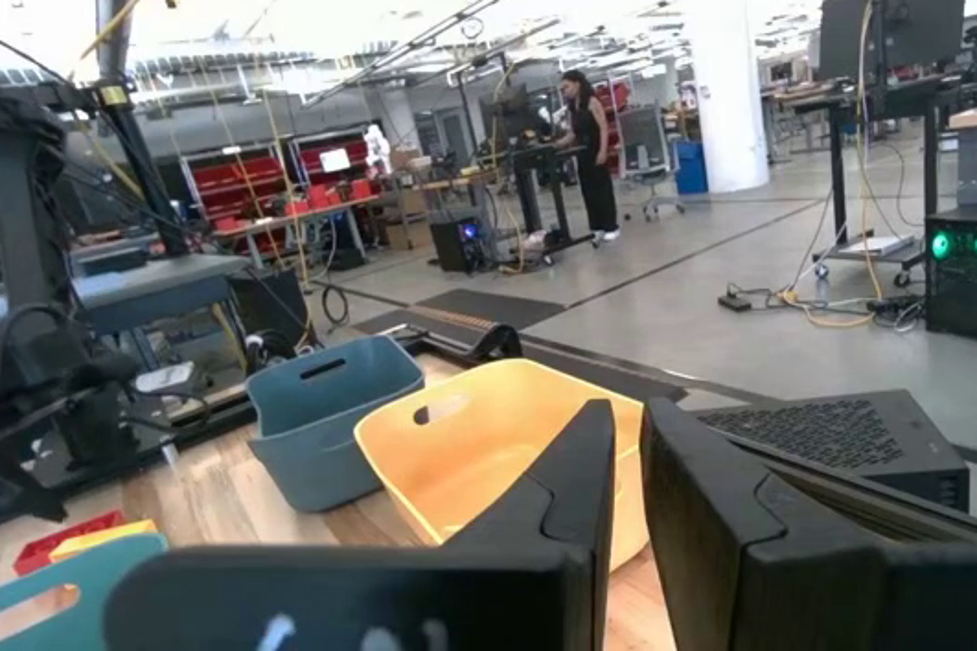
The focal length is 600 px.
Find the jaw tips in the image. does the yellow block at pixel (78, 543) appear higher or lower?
lower
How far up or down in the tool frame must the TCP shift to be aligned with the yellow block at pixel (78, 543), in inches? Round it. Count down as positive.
7
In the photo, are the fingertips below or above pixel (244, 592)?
above
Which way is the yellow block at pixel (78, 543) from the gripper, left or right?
left
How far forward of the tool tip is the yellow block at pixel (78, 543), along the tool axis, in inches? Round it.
7
